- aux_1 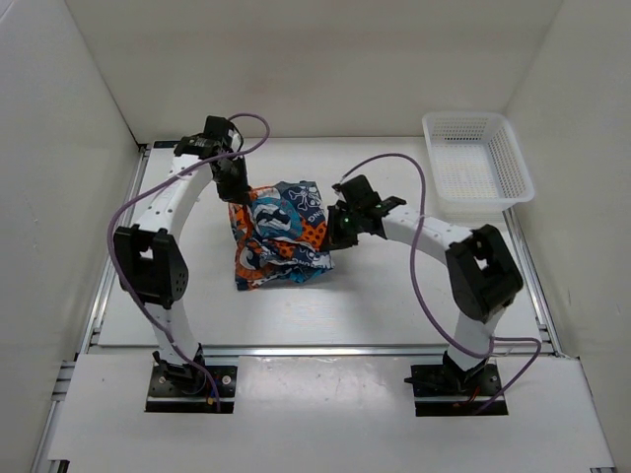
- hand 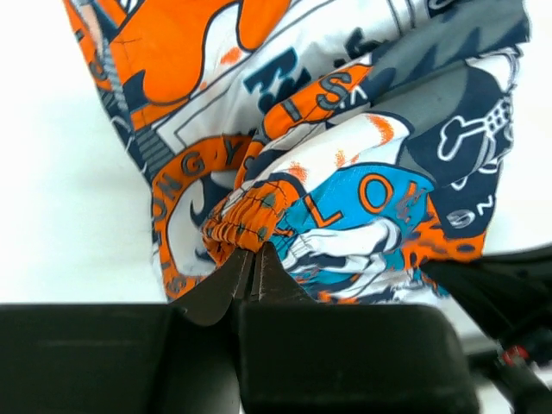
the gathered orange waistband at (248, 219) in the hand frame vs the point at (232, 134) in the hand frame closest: the gathered orange waistband at (248, 219) in the hand frame
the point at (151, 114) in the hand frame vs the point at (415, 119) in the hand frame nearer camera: the point at (415, 119) in the hand frame
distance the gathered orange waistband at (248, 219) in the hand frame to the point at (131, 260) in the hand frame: 20.5cm
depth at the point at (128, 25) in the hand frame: 20.9cm
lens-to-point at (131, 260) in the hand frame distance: 30.9cm
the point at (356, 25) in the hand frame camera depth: 21.7cm
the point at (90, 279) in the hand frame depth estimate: 30.7cm
